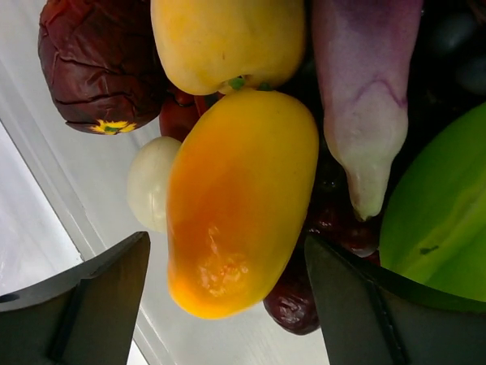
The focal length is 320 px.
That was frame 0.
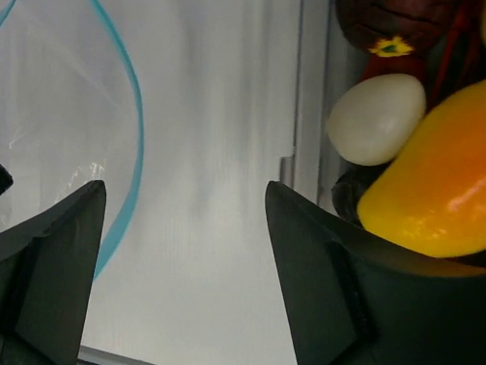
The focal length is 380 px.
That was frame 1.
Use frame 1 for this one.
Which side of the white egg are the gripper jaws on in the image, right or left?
left
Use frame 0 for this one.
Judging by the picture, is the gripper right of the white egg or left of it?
right
